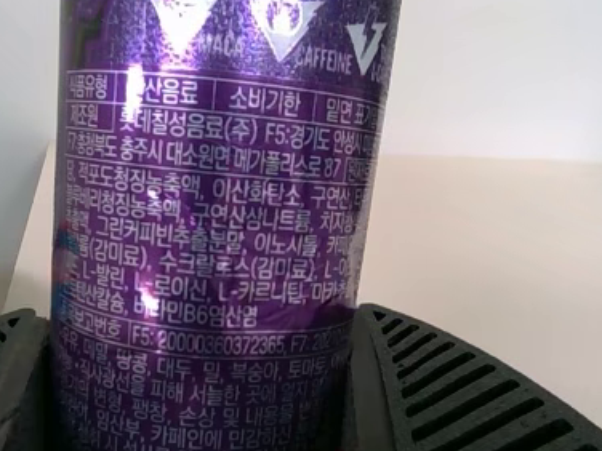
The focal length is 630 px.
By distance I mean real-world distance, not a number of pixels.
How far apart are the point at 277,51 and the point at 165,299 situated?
0.039m

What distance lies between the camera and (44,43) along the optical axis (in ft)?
1.211

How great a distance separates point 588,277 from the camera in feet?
1.309

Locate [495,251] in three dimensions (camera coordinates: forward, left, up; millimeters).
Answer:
(402, -120, -17)

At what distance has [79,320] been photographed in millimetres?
95

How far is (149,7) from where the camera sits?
0.283ft

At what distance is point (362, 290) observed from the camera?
0.366 m

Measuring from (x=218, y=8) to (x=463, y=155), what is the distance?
39.5cm

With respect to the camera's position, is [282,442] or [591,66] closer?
[282,442]

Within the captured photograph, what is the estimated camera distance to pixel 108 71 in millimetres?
89

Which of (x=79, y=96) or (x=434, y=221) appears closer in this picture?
(x=79, y=96)

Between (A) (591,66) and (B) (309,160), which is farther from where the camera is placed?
(A) (591,66)

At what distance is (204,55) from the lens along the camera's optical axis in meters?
0.086

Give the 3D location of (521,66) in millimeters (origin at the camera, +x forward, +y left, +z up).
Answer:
(409, -135, 98)

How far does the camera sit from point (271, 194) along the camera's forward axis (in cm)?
9.1

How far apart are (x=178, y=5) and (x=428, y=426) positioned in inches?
2.67

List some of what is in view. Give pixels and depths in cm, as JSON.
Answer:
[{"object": "can", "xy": [208, 216], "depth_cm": 8.9}]

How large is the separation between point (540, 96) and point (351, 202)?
1.203 ft
